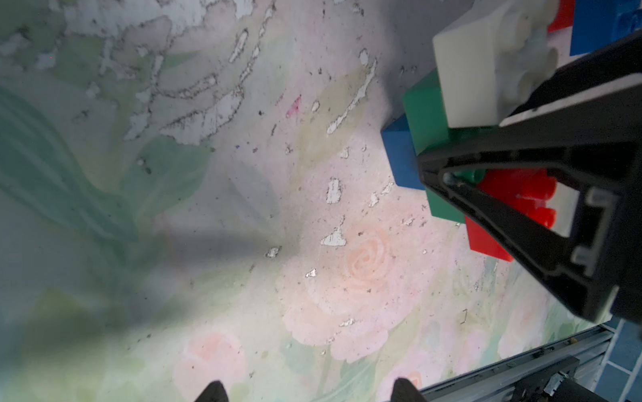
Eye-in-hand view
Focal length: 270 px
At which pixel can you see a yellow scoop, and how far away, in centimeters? not in the image
quick check: point <594, 368> or point <184, 181> closer to cam? point <184, 181>
What distance separates point <493, 121> from the camera in centimeters? No need to be exact. Digits only. 10
Locate a blue brick and estimate the distance from the camera (centimeters). <396, 150>, 15cm
The red brick at pixel <516, 197> vs point <57, 44>, which is nearer the lens? point <57, 44>
